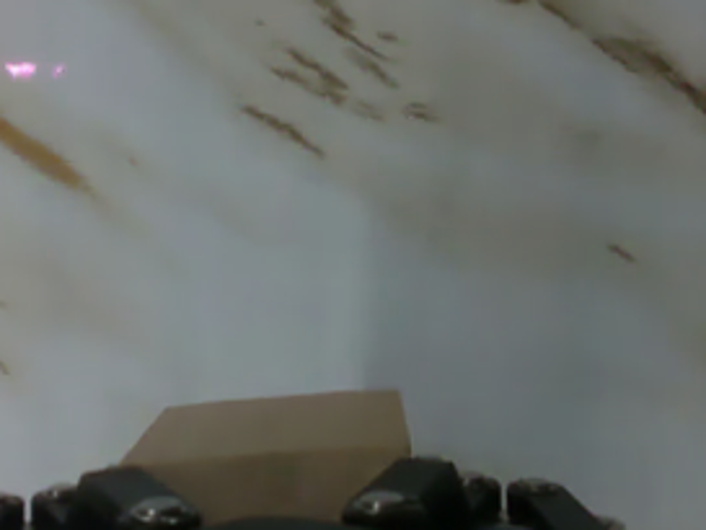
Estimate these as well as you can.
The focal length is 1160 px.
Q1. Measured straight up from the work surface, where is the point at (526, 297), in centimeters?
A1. 0.0 cm

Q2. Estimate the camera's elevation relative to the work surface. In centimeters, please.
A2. 35.0 cm

